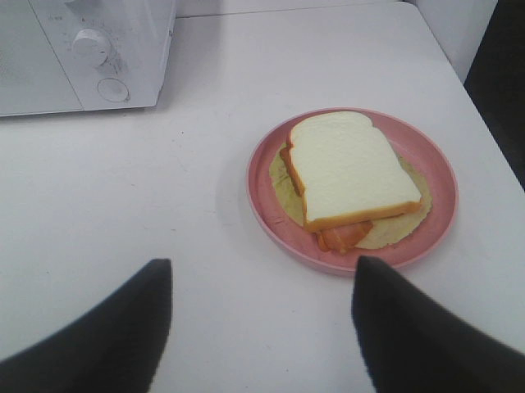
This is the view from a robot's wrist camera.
Relative to the camera, where is the button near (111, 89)? Axes are x forward, y right, z up; units are m.
Answer:
(0.498, -0.182, 0.111)
